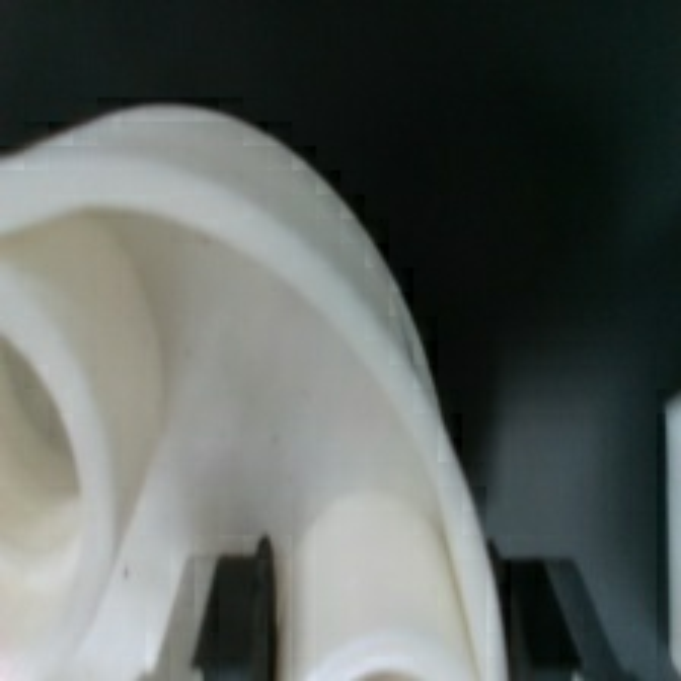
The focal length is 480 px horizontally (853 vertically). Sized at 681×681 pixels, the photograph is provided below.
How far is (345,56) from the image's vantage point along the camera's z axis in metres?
0.089
